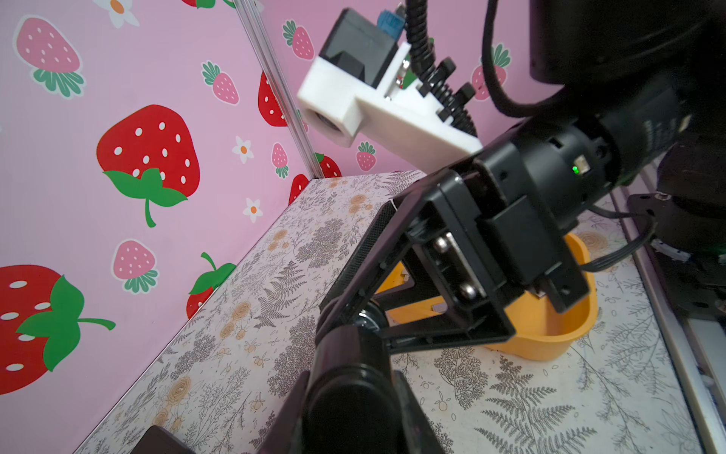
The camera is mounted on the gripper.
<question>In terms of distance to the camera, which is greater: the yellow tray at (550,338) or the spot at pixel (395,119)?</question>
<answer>Measured from the camera, the farther of the yellow tray at (550,338) and the spot at pixel (395,119) is the yellow tray at (550,338).</answer>
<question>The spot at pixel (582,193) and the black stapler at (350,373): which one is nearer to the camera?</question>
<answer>Comparing the spot at pixel (582,193) with the black stapler at (350,373), the nearer to the camera is the black stapler at (350,373).</answer>
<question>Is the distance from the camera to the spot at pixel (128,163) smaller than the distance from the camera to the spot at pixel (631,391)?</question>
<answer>no</answer>
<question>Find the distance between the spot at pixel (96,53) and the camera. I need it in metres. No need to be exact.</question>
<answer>The camera is separated from the spot at pixel (96,53) by 0.43 meters.</answer>
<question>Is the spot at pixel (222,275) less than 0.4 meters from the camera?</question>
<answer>no</answer>
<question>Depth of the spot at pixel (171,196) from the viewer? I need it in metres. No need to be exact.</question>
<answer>The camera is separated from the spot at pixel (171,196) by 0.53 meters.</answer>
